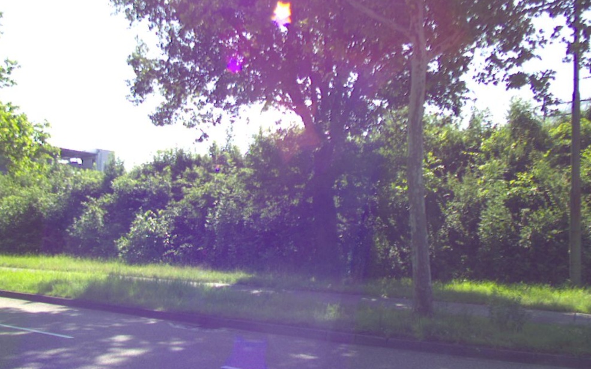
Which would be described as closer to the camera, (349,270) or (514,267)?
(514,267)

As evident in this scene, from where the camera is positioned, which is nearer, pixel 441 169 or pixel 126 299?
pixel 126 299

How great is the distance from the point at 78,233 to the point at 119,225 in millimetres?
2431

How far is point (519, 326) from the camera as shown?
414 inches

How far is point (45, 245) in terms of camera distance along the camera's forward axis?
3453 centimetres

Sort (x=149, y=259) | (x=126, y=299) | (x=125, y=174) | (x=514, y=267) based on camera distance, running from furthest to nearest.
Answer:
(x=125, y=174)
(x=149, y=259)
(x=514, y=267)
(x=126, y=299)

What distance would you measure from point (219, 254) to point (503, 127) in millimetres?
12723

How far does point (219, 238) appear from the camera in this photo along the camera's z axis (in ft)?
89.2

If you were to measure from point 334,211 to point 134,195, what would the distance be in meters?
15.0

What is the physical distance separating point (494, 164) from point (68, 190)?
2520cm

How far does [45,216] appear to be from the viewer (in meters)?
34.6

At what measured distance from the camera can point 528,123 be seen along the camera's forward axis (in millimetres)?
26420

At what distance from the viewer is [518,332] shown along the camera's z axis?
9.82 m

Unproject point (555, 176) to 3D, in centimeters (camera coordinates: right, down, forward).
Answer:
(845, -20, 2151)

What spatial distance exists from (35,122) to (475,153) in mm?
17834

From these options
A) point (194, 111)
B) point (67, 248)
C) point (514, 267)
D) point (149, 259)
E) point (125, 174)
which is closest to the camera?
point (514, 267)

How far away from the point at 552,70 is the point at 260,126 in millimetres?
23911

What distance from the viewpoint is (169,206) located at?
108 feet

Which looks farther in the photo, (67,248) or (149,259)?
(67,248)

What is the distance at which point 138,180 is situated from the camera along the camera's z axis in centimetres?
3557

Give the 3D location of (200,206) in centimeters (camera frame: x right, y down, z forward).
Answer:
(-493, 108, 3071)

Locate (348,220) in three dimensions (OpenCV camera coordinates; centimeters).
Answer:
(194, 136, 2344)

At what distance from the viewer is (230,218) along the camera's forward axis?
28.0 meters
